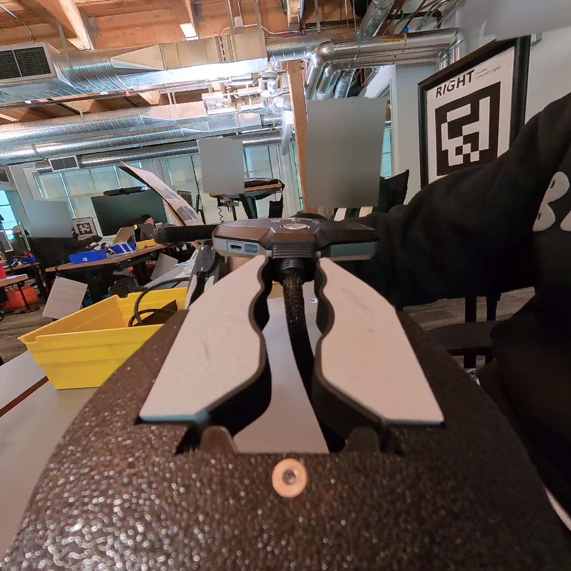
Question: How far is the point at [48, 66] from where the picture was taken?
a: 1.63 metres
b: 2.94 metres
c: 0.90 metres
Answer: b

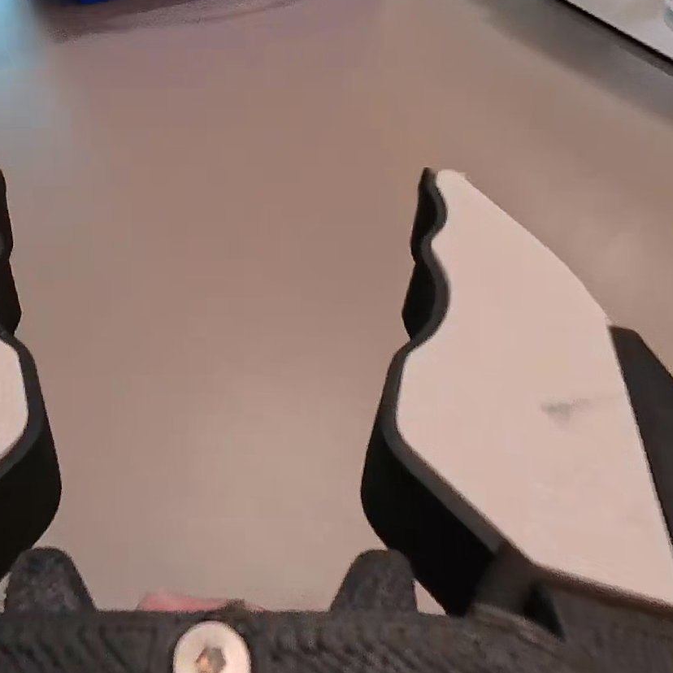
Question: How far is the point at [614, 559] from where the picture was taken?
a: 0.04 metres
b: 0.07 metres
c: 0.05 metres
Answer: b

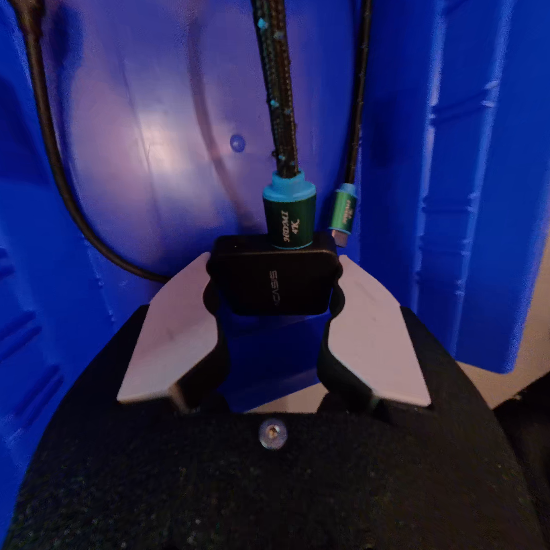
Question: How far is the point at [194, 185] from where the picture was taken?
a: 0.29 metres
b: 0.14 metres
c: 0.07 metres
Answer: b

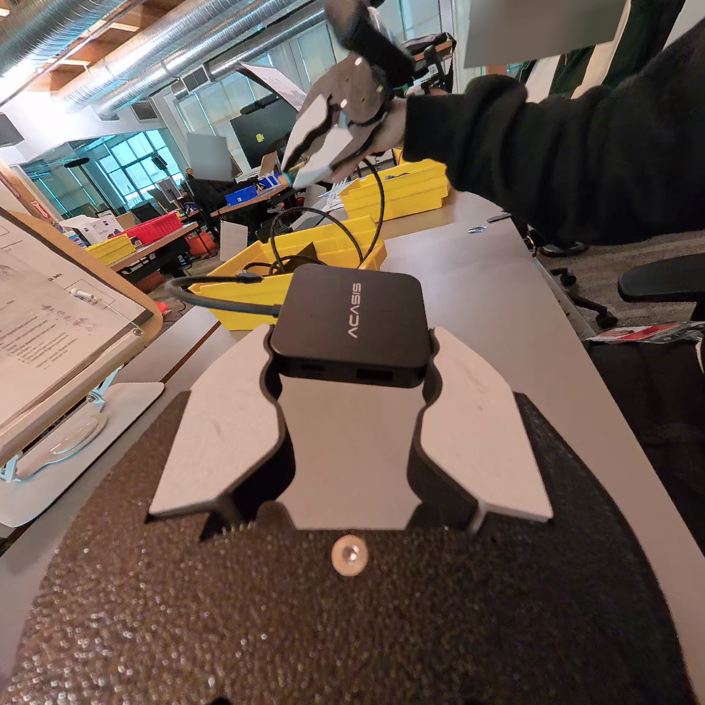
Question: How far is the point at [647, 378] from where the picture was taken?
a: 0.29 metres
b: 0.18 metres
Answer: a

